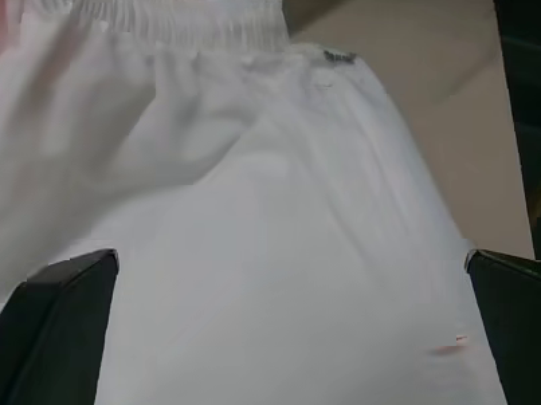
Tell me the distance from the viewpoint to pixel (20,310). I need it in centimeters. Roughly is fine.
=> 7 cm.
how much behind pixel (43,354) is pixel (385,224)
I need it in centimeters. Roughly is fine.
=> 16 cm.
Quick one: depth of pixel (243,34), in centimeters? Roughly is fine.
=> 27 cm.
What's the distance from my viewpoint to pixel (508,180), in centimeters? Roughly is fine.
=> 25 cm.
Distance of pixel (309,303) from the lens, in centimeters? Roughly is fine.
=> 20 cm.
From this vantage point, how far off is pixel (357,275), in centimeters? Roughly is fine.
=> 21 cm.
How far is pixel (508,180) away from pixel (20,310), in centimeters? Roughly is fine.
=> 24 cm.
